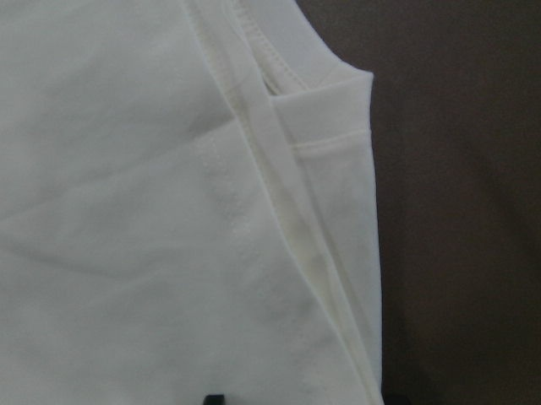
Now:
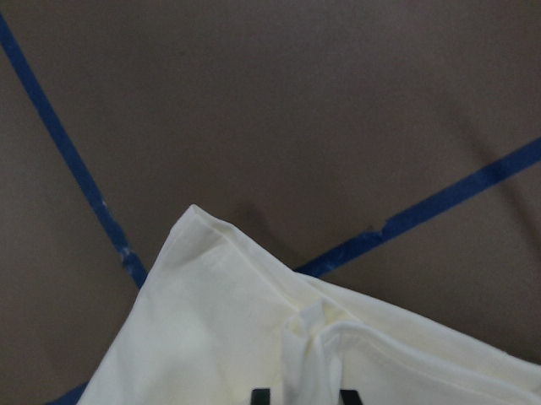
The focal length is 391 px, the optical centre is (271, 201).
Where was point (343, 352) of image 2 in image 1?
out of view
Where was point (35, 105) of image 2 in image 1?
out of view
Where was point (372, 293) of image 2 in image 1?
out of view
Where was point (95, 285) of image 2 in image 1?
out of view
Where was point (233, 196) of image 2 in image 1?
out of view
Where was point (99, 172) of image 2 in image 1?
out of view
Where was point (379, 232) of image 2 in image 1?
out of view
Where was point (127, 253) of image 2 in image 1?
out of view
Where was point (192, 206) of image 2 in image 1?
out of view
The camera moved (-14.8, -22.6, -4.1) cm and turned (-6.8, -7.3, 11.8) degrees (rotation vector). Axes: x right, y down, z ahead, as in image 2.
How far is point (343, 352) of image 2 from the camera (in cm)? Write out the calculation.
In image 1: out of view, so can't triangulate
Depth by eye ≈ 19.3 cm
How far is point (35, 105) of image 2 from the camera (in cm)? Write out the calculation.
In image 1: out of view, so can't triangulate
Depth by eye ≈ 23.7 cm
